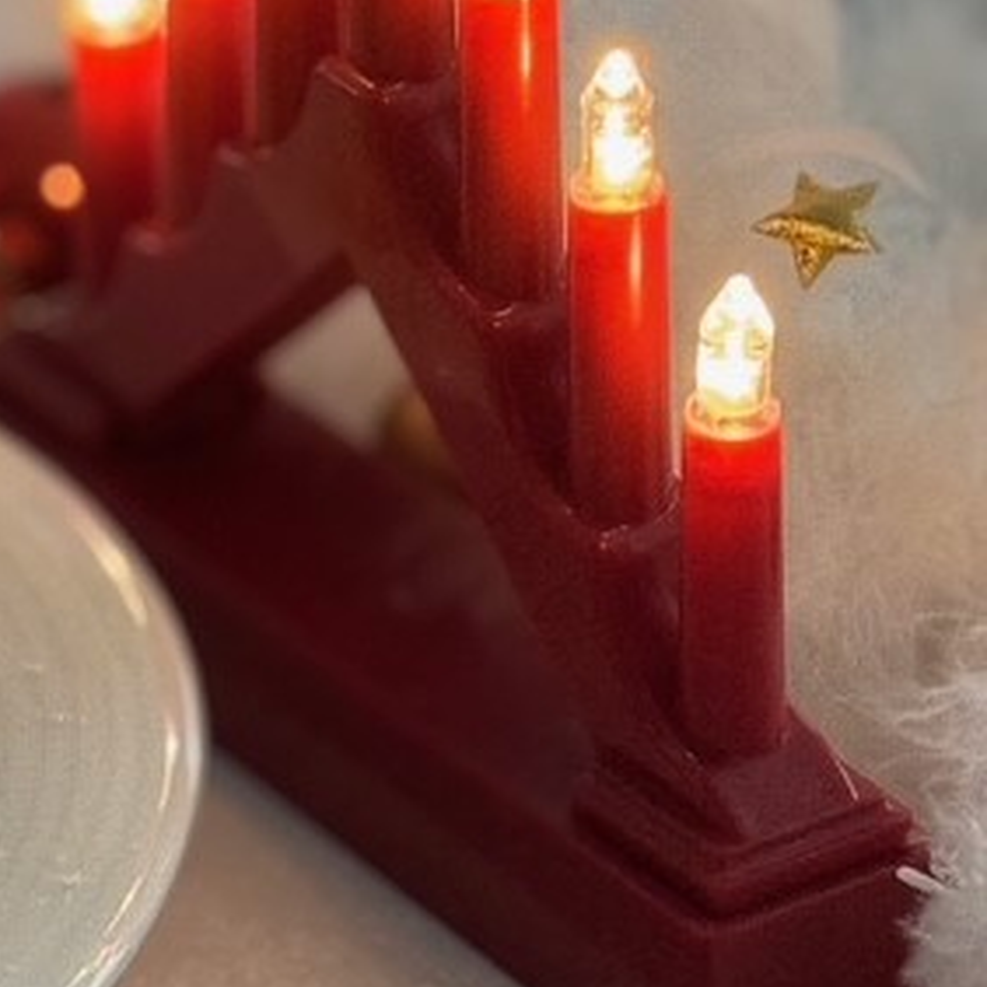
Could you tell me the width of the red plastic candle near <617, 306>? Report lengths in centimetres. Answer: 1.2 cm
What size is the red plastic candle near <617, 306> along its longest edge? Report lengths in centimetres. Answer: 5.6 cm
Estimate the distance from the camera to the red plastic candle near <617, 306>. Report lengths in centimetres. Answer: 67.3 cm
